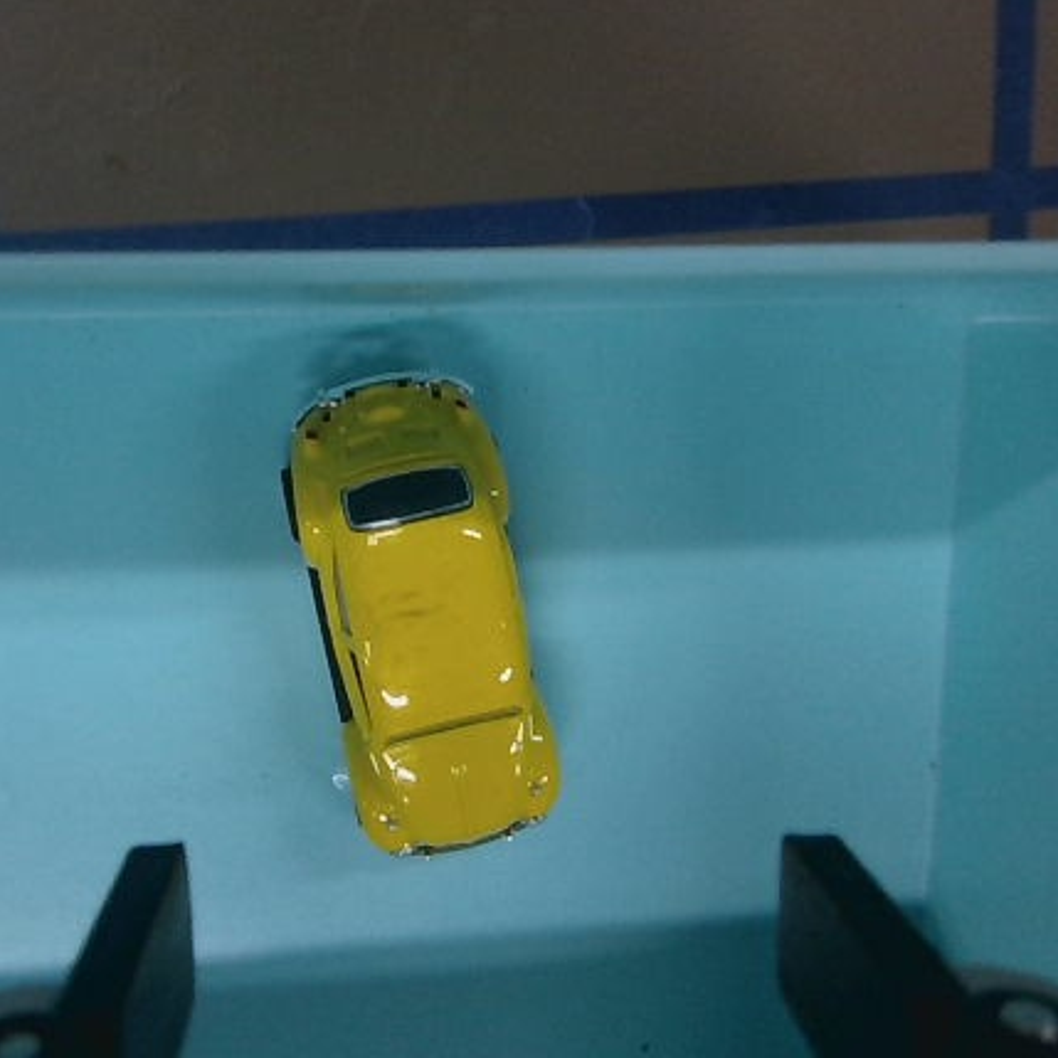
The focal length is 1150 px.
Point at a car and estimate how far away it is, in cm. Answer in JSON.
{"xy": [398, 496], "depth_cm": 21.5}
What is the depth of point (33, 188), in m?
0.25
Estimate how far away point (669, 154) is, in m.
0.26
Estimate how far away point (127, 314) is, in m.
0.25
